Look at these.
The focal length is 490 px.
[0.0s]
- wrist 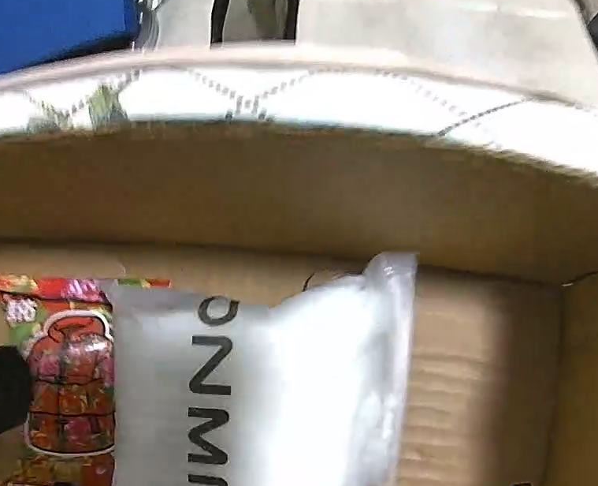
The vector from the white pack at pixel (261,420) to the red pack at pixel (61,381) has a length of 8.8 centimeters.
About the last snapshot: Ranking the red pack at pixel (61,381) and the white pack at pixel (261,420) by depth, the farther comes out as the red pack.
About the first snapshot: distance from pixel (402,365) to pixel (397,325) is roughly 1.4 centimeters
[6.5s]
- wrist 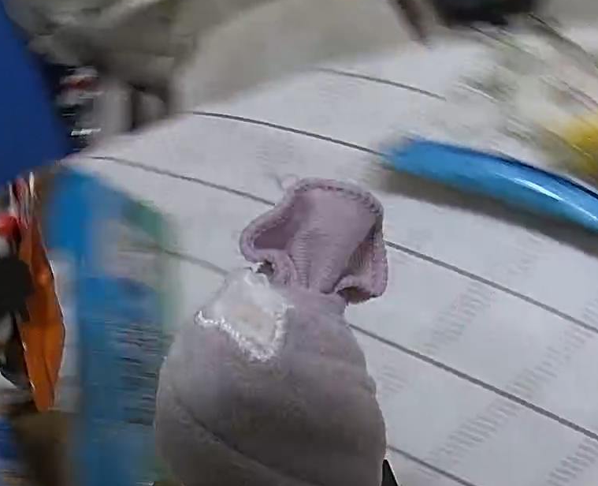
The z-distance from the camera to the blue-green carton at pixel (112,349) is 26.5 centimeters.
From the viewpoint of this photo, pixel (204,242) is 34.3 centimeters away.
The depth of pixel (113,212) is 30.4 centimeters.
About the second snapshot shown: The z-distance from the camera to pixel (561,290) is 25.4 centimeters.
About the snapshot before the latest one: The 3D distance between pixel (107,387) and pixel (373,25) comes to 54.2 centimeters.
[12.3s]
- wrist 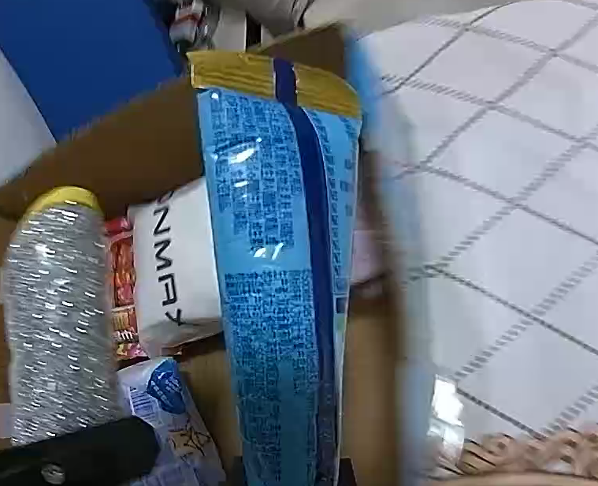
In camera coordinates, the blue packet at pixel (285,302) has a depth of 8.5 centimeters.
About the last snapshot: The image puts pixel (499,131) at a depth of 28.9 centimeters.
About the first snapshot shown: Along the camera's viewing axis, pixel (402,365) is 15.8 centimeters out.
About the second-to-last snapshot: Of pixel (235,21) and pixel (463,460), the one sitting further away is pixel (235,21).
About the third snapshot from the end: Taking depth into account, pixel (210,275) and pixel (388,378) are 8.6 centimeters apart.
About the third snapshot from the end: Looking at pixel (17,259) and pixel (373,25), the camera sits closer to pixel (17,259).
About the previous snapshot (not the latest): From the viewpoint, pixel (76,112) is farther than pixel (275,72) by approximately 12.5 centimeters.
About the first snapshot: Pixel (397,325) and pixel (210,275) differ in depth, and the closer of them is pixel (397,325).
